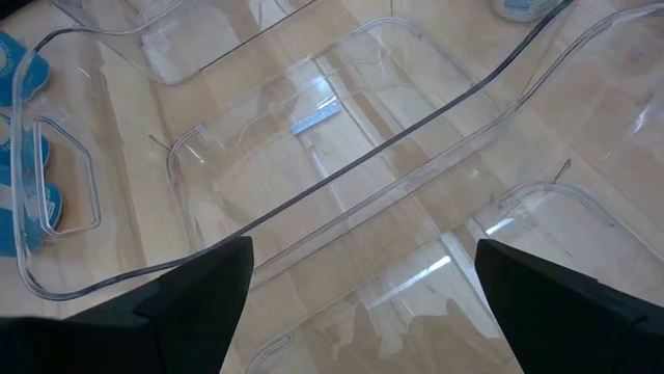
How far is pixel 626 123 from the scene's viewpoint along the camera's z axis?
0.649 ft

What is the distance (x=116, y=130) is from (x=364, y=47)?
0.235m

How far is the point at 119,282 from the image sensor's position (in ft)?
0.789

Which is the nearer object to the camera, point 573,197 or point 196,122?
point 573,197

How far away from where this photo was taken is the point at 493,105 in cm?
22.3

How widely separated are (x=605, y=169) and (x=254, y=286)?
220 millimetres

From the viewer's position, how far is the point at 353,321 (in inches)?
7.53

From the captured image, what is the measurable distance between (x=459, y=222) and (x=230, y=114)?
0.195 m

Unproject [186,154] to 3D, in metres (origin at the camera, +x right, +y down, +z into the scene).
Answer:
(-0.120, -0.028, 0.273)

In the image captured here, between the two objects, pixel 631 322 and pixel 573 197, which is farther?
pixel 573 197

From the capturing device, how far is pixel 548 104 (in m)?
0.214

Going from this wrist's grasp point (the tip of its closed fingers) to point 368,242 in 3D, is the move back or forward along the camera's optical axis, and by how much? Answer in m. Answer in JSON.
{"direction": "forward", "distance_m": 0.098}

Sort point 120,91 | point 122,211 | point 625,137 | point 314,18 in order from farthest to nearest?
point 120,91 > point 314,18 > point 122,211 > point 625,137

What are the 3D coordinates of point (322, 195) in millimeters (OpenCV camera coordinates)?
(-7, 5, 228)

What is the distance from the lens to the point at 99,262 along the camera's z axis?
25.2cm

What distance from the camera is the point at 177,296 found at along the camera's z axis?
6.5 centimetres

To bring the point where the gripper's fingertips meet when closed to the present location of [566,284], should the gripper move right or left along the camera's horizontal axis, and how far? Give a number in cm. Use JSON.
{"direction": "right", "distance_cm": 4.0}

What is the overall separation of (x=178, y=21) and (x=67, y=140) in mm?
162

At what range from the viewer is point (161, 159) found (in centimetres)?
27.8

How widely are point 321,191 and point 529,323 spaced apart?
0.529ft

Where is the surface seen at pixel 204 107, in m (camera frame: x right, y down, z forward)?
(-0.110, -0.070, 0.288)

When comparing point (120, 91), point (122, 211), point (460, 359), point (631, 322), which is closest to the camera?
point (631, 322)

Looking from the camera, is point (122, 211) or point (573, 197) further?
point (122, 211)

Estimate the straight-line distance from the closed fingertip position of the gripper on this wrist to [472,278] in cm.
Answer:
10.5

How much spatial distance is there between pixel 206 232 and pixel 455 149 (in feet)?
0.590

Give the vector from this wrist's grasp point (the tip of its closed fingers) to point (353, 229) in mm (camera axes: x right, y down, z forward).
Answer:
(2, 7, 104)

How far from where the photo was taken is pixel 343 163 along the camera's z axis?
9.19 inches
